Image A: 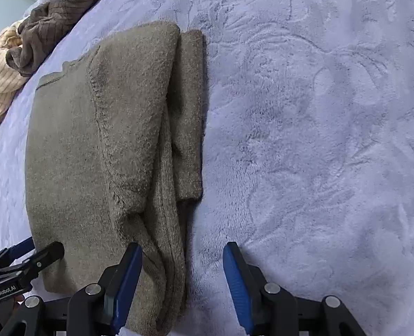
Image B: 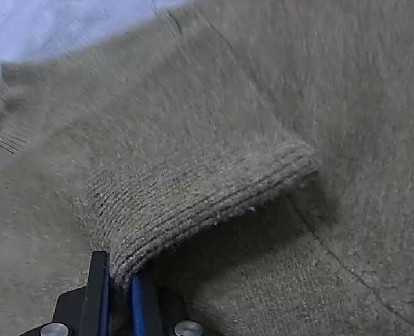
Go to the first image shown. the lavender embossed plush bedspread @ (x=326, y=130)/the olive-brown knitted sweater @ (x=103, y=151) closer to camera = The lavender embossed plush bedspread.
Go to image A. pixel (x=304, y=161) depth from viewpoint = 11.9 cm.
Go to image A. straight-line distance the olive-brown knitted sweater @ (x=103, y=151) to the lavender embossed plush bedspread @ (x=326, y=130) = 14.8 cm.
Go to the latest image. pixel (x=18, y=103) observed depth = 18.1 cm.
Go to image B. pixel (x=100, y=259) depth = 11.2 cm.
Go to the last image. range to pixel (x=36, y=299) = 14.1 cm.
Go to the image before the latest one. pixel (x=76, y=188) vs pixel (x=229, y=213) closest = Pixel (x=229, y=213).
